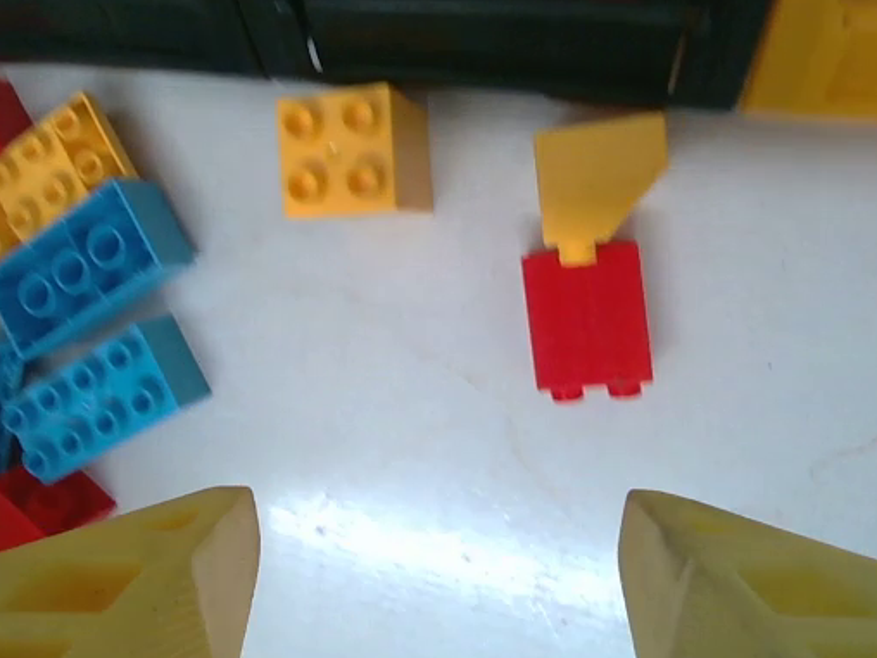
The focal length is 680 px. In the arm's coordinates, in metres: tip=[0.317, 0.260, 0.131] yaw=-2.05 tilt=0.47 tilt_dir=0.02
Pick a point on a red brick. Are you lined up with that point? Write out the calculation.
Red brick: pixel (587, 318)
Spot straight below the gripper: (527, 371)
Gap right in the image ≈ 0.018 m
Gap up in the image ≈ 0.018 m
Image right, in the arm's axes = (cos(yaw), sin(yaw)) = (cos(-2.05), sin(-2.05)) = (-0.461, -0.887)
Image up, in the arm's axes = (-sin(yaw), cos(yaw)) = (0.887, -0.461)
Move = gap right · image right + gap up · image up = 0.018 · (-0.461, -0.887) + 0.018 · (0.887, -0.461) = (0.008, -0.024) m
Goal = tip + move = (0.317, 0.260) + (0.008, -0.024) = (0.325, 0.236) m
Distance to move = √(0.008² + (-0.024)²) = 0.025 m
Lined up (within 0.02 m)? 0.025 ≥ 0.02, so no
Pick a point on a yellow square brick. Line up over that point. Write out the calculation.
Yellow square brick: pixel (351, 151)
Spot straight below the gripper: (527, 371)
Gap right in the image ≈ -0.041 m
Gap up in the image ≈ 0.062 m
Image right, in the arm's axes = (cos(yaw), sin(yaw)) = (cos(-2.05), sin(-2.05)) = (-0.461, -0.887)
Image up, in the arm's axes = (-sin(yaw), cos(yaw)) = (0.887, -0.461)
Move = gap right · image right + gap up · image up = -0.041 · (-0.461, -0.887) + 0.062 · (0.887, -0.461) = (0.074, 0.008) m
Goal = tip + move = (0.317, 0.260) + (0.074, 0.008) = (0.391, 0.268) m
Distance to move = √(0.074² + 0.008²) = 0.074 m
Lined up to begin with (within 0.02 m)? 0.074 ≥ 0.02, so no
